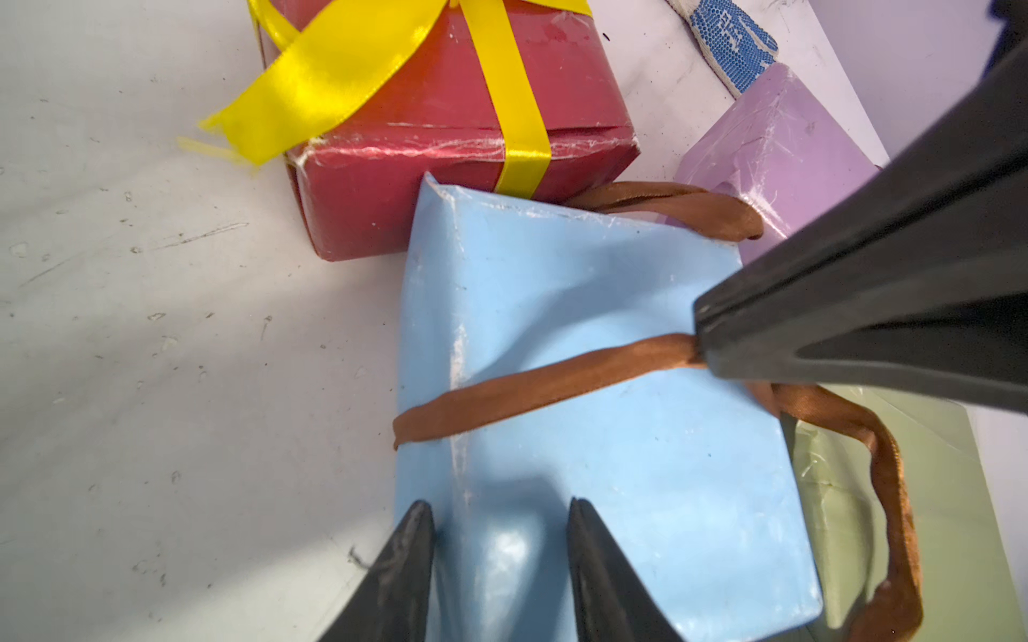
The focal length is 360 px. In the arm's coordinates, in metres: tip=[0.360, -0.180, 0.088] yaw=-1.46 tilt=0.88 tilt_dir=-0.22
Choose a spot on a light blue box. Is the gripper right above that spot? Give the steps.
Light blue box: pixel (584, 333)
Where the gripper would land: (506, 520)
Error right in the image: about 0.023 m
Error up in the image: about 0.049 m
Image right, in the arm's axes = (cos(yaw), sin(yaw)) = (cos(-1.46), sin(-1.46)) = (0.111, -0.994)
Image up, in the arm's axes = (-sin(yaw), cos(yaw)) = (0.994, 0.111)
Move = error right * image right + error up * image up = 0.023 * (0.111, -0.994) + 0.049 * (0.994, 0.111) = (0.051, -0.017) m
New position = tip + move = (0.360, -0.180) + (0.051, -0.017) = (0.411, -0.197) m
Length of the move = sqrt(0.051^2 + (-0.017)^2) = 0.054 m
Lined up (within 0.02 m)? 0.054 >= 0.02, so no
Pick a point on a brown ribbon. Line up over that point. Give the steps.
Brown ribbon: pixel (528, 389)
Where the gripper would land: (506, 520)
Error right in the image: about 0.000 m
Error up in the image: about 0.030 m
Image right, in the arm's axes = (cos(yaw), sin(yaw)) = (cos(-1.46), sin(-1.46)) = (0.111, -0.994)
Image up, in the arm's axes = (-sin(yaw), cos(yaw)) = (0.994, 0.111)
Move = error right * image right + error up * image up = 0.000 * (0.111, -0.994) + 0.030 * (0.994, 0.111) = (0.030, 0.003) m
New position = tip + move = (0.360, -0.180) + (0.030, 0.003) = (0.390, -0.177) m
Length of the move = sqrt(0.030^2 + 0.003^2) = 0.030 m
Lined up before moving (within 0.02 m)? 0.030 >= 0.02, so no
